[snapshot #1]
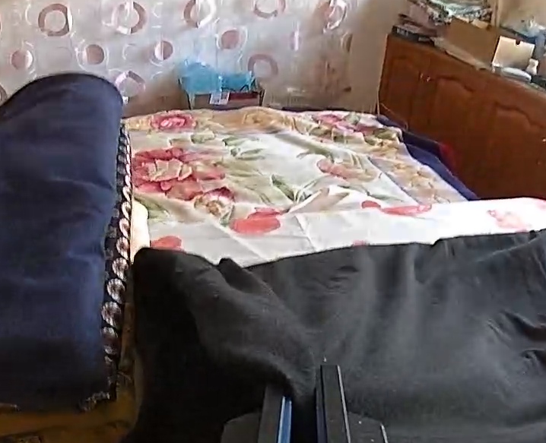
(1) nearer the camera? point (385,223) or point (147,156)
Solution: point (385,223)
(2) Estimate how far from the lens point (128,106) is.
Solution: 192.7 cm
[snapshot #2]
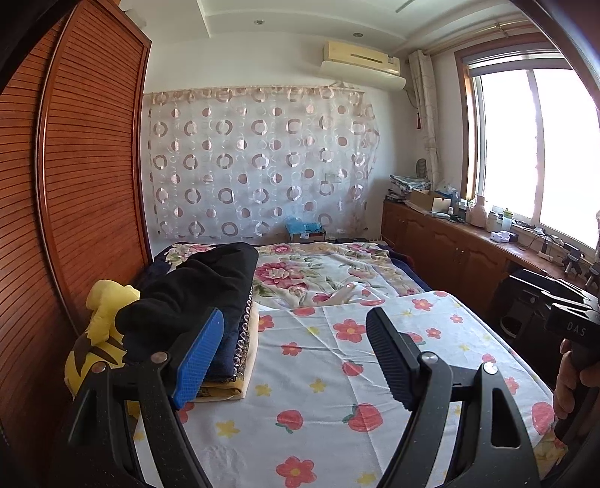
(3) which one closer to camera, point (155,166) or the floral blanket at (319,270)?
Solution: the floral blanket at (319,270)
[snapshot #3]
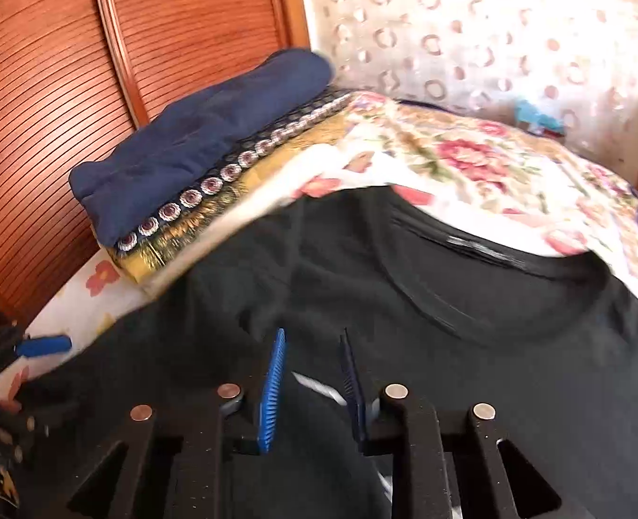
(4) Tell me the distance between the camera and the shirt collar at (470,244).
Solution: 17.2 cm
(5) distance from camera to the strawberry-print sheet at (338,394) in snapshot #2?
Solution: 27.4 cm
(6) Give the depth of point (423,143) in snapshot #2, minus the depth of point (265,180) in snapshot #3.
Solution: 161.0 cm
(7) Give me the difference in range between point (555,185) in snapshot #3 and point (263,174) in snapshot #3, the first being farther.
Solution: 36.4 cm
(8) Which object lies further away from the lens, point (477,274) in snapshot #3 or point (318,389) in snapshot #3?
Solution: point (477,274) in snapshot #3
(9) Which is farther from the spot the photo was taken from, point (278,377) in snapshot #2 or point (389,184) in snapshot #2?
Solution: point (389,184) in snapshot #2
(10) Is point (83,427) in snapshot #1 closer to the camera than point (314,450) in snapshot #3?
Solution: no
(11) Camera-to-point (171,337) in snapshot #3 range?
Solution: 13.4 cm
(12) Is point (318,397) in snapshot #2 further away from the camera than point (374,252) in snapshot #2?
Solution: no
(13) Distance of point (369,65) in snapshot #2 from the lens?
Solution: 149.5 cm
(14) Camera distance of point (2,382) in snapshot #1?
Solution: 16.1 cm
